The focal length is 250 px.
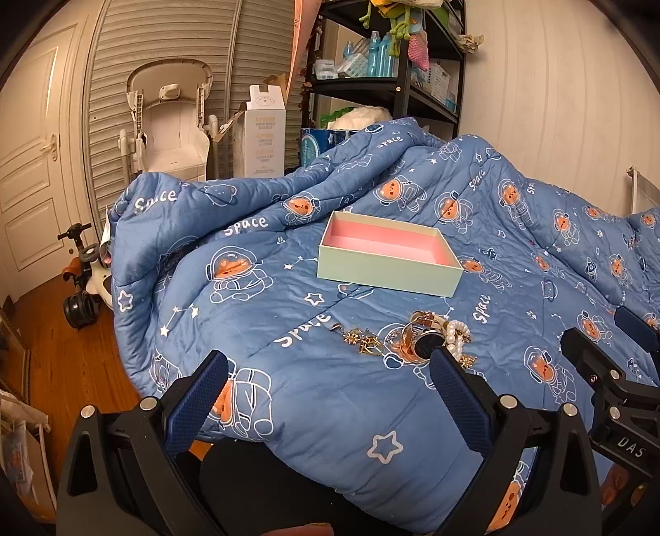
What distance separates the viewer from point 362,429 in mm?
166

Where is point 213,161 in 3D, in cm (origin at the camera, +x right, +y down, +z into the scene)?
(-62.4, -62.6, 116.1)

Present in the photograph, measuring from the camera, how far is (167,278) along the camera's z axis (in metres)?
0.317

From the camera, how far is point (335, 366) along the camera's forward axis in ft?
0.713

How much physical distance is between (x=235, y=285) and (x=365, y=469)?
0.238 meters

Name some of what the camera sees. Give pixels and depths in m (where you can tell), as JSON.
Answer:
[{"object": "white carton", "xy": [266, 132], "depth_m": 0.593}, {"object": "baby seat", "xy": [173, 124], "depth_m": 0.973}, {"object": "toy scooter", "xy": [83, 280]}]

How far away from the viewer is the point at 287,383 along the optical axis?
0.196 m

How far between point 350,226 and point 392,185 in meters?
0.147

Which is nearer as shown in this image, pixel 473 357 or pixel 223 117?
pixel 473 357

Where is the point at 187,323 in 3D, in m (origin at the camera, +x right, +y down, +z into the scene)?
(-0.164, 0.053, 0.256)

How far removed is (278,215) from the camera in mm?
421

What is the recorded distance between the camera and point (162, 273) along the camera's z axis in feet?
1.049

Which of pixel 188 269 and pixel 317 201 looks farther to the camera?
pixel 317 201

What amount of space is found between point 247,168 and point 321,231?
0.342 metres

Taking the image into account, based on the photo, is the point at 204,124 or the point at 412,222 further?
the point at 204,124

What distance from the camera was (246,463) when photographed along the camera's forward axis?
175 millimetres

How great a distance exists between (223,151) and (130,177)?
1.811 feet

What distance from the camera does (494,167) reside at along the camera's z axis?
490mm
